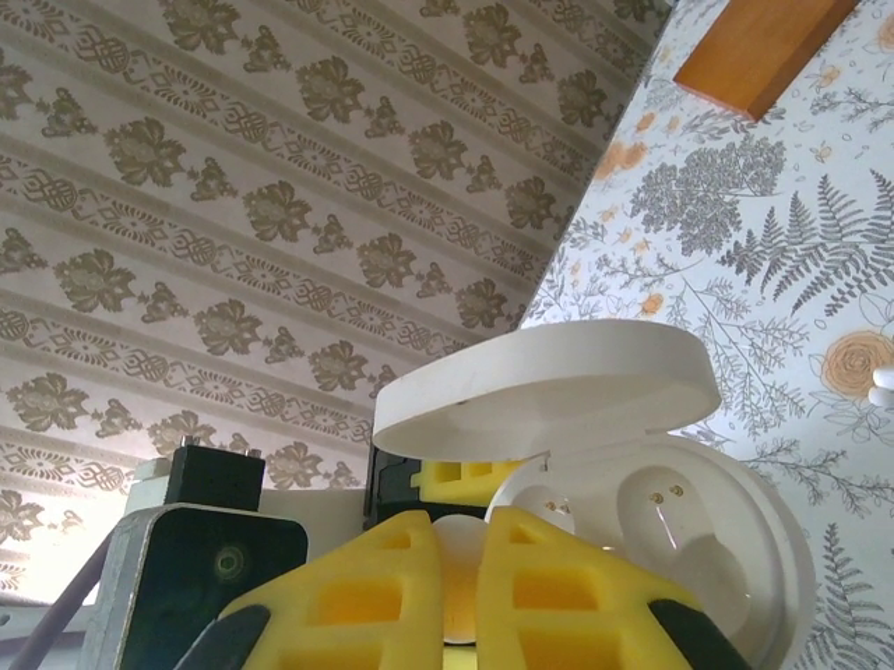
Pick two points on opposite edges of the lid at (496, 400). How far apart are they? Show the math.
Physical size ≈ 5.2 cm
Edges: (374, 425), (708, 358)
Size in pixels = √((708 - 374)² + (425 - 358)²) = 341 px
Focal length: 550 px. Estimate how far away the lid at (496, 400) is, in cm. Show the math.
Distance = focal length × physical size / size in pixels = 550 × 5.2 / 341 = 8.4 cm
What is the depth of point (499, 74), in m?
0.63
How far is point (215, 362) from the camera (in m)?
0.62
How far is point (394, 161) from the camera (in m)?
0.62
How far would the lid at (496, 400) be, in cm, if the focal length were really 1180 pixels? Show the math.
Distance = focal length × physical size / size in pixels = 1180 × 5.2 / 341 = 18.0 cm
